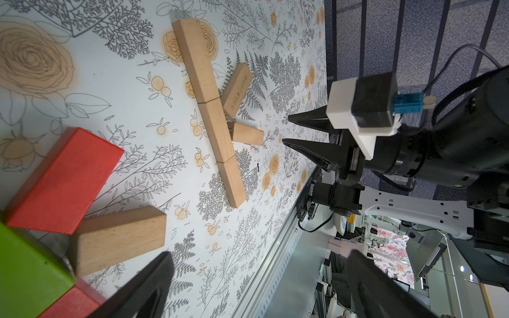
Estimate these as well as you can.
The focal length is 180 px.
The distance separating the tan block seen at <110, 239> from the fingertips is 114 mm.
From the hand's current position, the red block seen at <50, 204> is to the left.
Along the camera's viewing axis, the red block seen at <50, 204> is 105 mm out.
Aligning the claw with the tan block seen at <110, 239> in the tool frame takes 108 mm left and 21 mm down.
